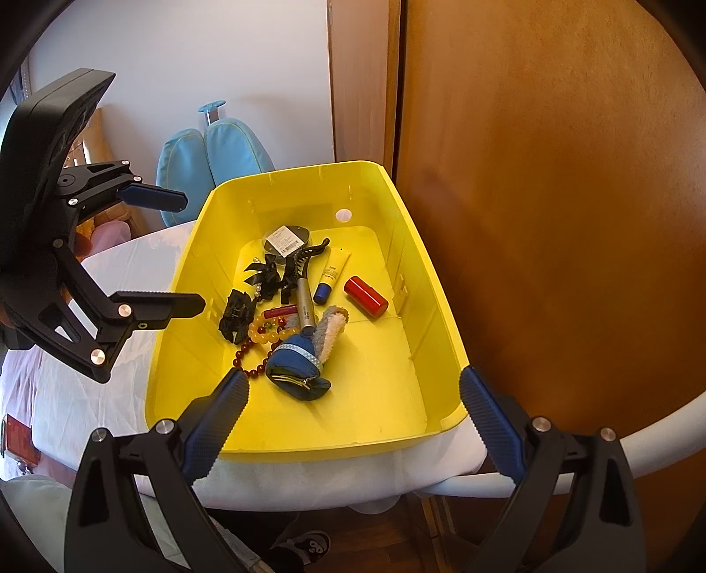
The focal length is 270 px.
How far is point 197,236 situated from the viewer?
25.5 centimetres

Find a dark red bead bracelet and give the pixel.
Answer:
[247, 355]

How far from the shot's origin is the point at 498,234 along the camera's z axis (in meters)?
0.24

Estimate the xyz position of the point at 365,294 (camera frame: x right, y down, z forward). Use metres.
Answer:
(0.010, 0.001, 0.313)

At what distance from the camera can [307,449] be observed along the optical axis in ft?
0.45

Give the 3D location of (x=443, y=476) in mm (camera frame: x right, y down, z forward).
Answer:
(85, 180, 212)

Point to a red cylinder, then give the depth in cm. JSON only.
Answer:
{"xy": [366, 296], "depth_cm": 31.2}

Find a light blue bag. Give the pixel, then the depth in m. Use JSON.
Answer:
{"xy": [220, 154], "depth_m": 0.714}

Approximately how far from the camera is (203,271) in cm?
27.0

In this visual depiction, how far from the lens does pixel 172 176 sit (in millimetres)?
681

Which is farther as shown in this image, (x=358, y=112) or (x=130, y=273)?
(x=358, y=112)

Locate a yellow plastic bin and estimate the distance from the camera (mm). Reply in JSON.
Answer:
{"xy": [397, 211], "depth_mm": 276}

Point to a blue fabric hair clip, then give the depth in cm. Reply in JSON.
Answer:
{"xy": [293, 368], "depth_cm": 23.3}

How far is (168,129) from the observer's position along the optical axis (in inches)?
31.32

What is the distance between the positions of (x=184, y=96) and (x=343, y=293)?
1.12m

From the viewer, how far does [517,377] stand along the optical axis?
23.2cm

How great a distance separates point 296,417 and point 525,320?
0.803ft

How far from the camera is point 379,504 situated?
70.2cm

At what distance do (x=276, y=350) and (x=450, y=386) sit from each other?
16.1cm

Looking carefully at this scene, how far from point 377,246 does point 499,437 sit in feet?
1.14

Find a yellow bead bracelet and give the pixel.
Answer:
(264, 337)

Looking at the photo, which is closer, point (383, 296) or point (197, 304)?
point (197, 304)

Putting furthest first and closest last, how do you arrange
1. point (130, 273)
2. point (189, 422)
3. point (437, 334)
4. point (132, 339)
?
point (130, 273)
point (132, 339)
point (437, 334)
point (189, 422)
